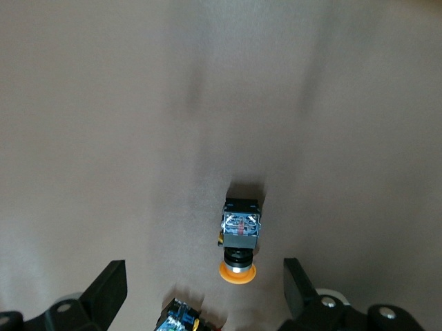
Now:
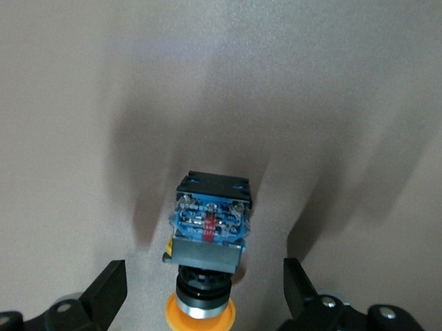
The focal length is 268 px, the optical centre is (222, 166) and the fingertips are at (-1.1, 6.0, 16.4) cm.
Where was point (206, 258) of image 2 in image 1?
[240, 242]
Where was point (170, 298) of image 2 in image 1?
[221, 263]
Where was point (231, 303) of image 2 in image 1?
[253, 265]
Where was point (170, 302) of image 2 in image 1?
[221, 265]
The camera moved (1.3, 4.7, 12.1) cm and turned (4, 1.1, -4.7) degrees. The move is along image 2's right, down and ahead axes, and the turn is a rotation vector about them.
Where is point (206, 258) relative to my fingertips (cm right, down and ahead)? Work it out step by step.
In image 1: (240, 242)
Lens distortion: small
Without the rotation = (240, 242) rotated by (-4, -1.1, 4.7) degrees = (228, 264)
Disparity in x = 228 - 206 = 22 px
Pixels from centre = 228 - 222 = 6 px
Depth = (focal length * move right - pixels from centre * move ahead) / disparity = (268 * 1.3 - 6 * 12.1) / 22 = (348.4 - 72.6) / 22 = 275.8 / 22 = 12.5 cm
Right of the camera = (x - centre x) * depth / focal length = (206 - 222) * 12.5 / 268 = -0.7 cm
Down from the camera = (y - centre y) * depth / focal length = (258 - 166) * 12.5 / 268 = 4.3 cm
From the fingertips = (right, down, depth) - fingertips = (-0.7, 4.3, 12.5) - (-1.1, 6.0, 16.4) = (0.4, -1.7, -3.9) cm
Is that point where the fingertips would close? no
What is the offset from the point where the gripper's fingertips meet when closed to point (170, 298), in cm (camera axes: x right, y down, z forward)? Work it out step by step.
In image 1: (221, 263)
Lens distortion: small
Without the rotation = (221, 263) rotated by (-4, -1.1, 4.7) degrees = (207, 284)
Disparity in x = 207 - 170 = 37 px
Pixels from centre = 207 - 222 = -15 px
Depth = (focal length * move right - pixels from centre * move ahead) / disparity = (268 * 1.3 - (-15) * 12.1) / 37 = (348.4 - (-181.5)) / 37 = 529.9 / 37 = 14.3 cm
Right of the camera = (x - centre x) * depth / focal length = (170 - 222) * 14.3 / 268 = -2.8 cm
Down from the camera = (y - centre y) * depth / focal length = (298 - 166) * 14.3 / 268 = 7.0 cm
From the fingertips = (right, down, depth) - fingertips = (-2.8, 7.0, 14.3) - (-1.1, 6.0, 16.4) = (-1.7, 1.0, -2.1) cm
Is that point where the fingertips would close? yes
